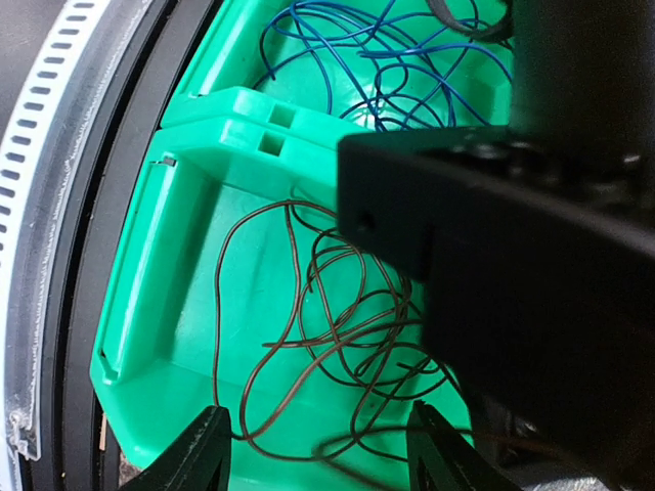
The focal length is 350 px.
Q: how much to nudge the hand left or right for the white strip
(Unit: cm) A rough figure will do.
A: left by 17
Q: In the direction the gripper is pointing, how far off is the white strip? (Unit: cm) A rough figure will do.
A: 12
Q: Estimate the vertical offset, in the gripper's own frame, from the end-effector axis to the white strip. (Unit: cm) A rough figure will do.
A: up by 11
